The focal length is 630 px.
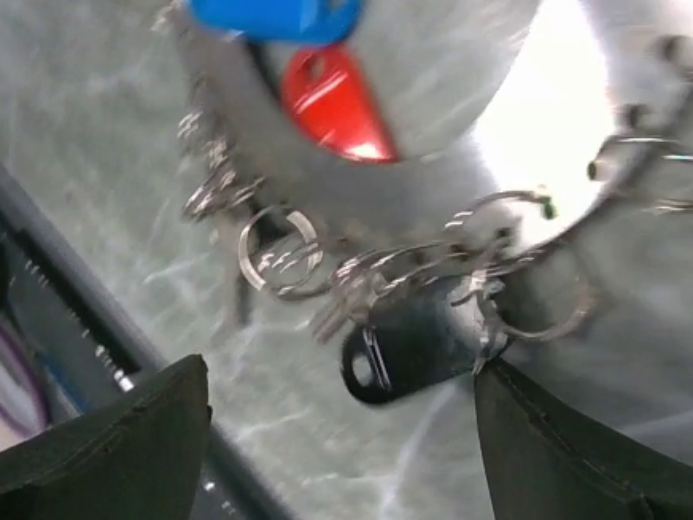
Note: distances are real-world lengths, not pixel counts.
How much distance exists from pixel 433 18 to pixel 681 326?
79mm

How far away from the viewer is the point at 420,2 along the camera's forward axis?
0.132m

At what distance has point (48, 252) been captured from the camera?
1.062 feet

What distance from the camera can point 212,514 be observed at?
285 millimetres

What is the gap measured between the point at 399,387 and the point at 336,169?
56 millimetres

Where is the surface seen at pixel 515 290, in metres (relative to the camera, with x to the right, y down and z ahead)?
(0.038, 0.007, 0.140)

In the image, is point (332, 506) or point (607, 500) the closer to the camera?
point (607, 500)

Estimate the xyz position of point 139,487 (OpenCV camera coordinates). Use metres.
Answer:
(-0.034, 0.038, 0.102)

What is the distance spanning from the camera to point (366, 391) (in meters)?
0.158

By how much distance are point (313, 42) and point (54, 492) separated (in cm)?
11.0

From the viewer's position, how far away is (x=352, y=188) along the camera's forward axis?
0.155m

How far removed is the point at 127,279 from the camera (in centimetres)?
26.3

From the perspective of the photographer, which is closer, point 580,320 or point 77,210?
point 580,320

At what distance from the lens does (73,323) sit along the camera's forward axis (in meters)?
0.315

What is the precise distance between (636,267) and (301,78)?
0.089 m

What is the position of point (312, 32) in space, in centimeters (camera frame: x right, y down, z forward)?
(-0.8, -5.2, 14.5)

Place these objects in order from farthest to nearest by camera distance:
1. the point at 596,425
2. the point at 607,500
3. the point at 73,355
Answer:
the point at 73,355, the point at 596,425, the point at 607,500

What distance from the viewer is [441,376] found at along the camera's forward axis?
0.479 feet

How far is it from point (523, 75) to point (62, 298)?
270 mm

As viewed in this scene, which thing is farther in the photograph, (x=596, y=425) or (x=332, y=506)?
(x=332, y=506)

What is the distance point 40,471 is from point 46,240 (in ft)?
0.873

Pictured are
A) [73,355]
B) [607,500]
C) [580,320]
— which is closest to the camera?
[607,500]

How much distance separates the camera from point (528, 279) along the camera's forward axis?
13.7 cm
